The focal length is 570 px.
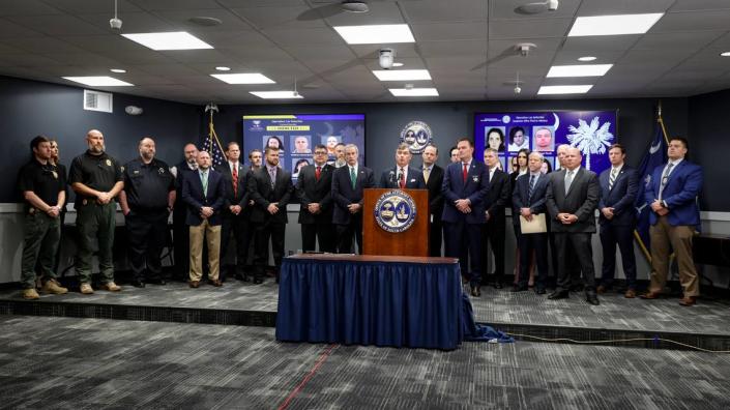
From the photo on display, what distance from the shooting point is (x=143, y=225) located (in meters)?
6.61

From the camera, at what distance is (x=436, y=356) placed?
4070 millimetres

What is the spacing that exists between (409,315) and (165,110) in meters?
7.21

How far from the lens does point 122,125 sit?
912 cm

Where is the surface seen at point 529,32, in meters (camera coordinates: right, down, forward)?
(1.50, -1.57, 5.19)

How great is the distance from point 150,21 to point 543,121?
6484 mm

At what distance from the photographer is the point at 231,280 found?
696 cm

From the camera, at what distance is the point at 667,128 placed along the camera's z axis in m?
9.08

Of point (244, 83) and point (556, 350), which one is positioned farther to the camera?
point (244, 83)

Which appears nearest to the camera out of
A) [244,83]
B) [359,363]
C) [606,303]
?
[359,363]

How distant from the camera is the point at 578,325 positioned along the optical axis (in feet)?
15.2

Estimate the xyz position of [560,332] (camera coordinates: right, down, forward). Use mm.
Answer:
(1569, 1025, 4562)

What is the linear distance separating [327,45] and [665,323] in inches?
158

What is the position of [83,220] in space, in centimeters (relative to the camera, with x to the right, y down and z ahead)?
(-306, 16, 618)

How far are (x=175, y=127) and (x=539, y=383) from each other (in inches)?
326

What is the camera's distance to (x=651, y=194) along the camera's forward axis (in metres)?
5.94

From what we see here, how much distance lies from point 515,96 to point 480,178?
12.7 feet

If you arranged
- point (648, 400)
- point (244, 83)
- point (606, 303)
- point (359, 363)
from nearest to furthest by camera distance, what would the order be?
point (648, 400), point (359, 363), point (606, 303), point (244, 83)

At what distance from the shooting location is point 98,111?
8719 mm

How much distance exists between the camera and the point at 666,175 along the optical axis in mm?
5781

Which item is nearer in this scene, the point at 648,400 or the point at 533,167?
the point at 648,400

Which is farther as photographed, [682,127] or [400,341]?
[682,127]

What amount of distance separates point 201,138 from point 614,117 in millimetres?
7126
